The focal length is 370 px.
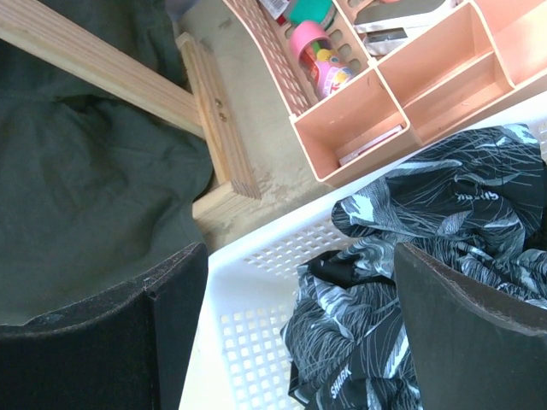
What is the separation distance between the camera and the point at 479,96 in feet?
1.017

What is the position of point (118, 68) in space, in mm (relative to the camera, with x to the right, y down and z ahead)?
(-144, -127, 360)

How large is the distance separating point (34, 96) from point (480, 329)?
401 millimetres

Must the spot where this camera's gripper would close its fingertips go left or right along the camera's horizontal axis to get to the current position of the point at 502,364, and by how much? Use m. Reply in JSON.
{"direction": "right", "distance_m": 0.031}

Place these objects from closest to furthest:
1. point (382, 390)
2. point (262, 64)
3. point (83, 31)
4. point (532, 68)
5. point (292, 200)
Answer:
point (382, 390) → point (532, 68) → point (83, 31) → point (292, 200) → point (262, 64)

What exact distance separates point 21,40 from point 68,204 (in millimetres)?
146

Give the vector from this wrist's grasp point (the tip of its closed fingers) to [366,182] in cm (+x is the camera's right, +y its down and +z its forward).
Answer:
(5.4, -3.3, 10.5)

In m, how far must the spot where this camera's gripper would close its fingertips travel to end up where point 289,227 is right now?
0.141

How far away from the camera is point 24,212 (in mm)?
341

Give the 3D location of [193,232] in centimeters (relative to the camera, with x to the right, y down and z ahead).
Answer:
(-8.9, 3.2, 42.8)

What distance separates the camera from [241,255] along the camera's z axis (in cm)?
31.6

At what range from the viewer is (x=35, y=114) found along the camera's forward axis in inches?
13.98

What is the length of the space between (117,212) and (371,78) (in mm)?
288

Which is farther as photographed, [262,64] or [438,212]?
[262,64]

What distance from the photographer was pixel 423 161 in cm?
22.5

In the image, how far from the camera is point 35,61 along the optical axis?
348mm

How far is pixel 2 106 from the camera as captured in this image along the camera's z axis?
33.4 cm

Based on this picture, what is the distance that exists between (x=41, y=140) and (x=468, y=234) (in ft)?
1.217

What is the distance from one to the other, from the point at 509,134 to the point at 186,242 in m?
0.338

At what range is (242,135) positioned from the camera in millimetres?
469

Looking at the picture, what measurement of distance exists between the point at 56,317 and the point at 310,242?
0.244 meters

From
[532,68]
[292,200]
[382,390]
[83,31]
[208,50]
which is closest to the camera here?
[382,390]

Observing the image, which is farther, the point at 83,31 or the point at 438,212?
the point at 83,31

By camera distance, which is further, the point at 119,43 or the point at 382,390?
the point at 119,43

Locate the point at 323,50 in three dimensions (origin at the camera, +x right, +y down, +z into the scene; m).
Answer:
(0.051, -0.155, 0.372)

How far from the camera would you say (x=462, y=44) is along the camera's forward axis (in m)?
0.285

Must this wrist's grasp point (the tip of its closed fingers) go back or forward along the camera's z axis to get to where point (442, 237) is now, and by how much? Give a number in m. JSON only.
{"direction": "forward", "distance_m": 0.076}
